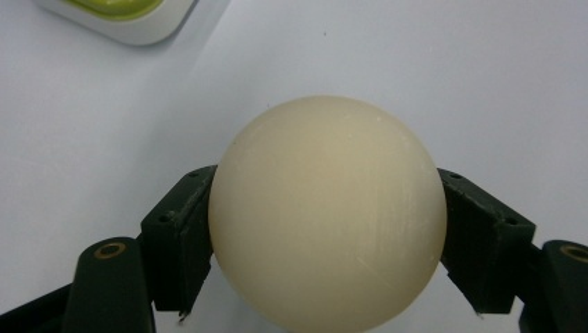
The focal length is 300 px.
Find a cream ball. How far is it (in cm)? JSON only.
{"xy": [327, 214], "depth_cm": 7.1}
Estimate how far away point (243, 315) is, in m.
0.140
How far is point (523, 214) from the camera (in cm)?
15.2
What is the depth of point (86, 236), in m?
0.144
